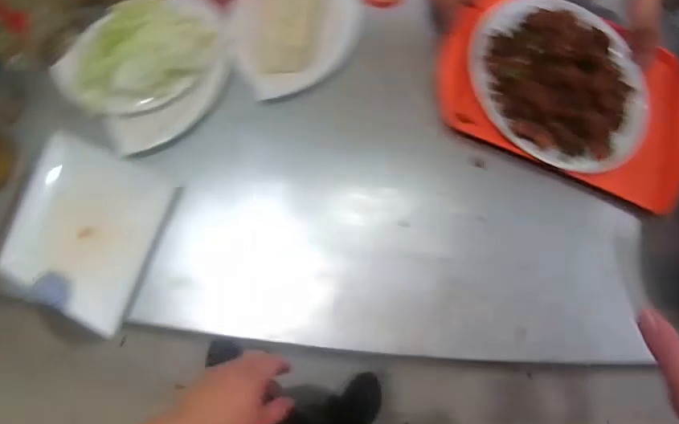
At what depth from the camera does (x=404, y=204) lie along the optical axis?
670mm

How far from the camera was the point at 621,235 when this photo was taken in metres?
0.639

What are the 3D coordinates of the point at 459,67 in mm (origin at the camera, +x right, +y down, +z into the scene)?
(175, -208, 678)

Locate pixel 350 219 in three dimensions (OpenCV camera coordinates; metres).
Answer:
(0.014, 0.010, 0.673)

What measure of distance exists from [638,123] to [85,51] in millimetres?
848

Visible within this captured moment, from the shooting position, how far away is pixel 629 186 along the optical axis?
63.7 cm

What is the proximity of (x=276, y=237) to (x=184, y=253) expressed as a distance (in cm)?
13.1

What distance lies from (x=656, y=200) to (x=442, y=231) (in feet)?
1.131

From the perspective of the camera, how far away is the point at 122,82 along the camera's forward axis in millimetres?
636

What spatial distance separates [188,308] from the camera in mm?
651

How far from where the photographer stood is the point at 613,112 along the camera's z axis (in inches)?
25.12

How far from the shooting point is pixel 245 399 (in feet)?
1.490

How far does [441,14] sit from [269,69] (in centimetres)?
26.8

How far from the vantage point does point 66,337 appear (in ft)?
4.169

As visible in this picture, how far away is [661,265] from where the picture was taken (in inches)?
26.68

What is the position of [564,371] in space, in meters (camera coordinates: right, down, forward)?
(0.679, 0.472, 1.313)
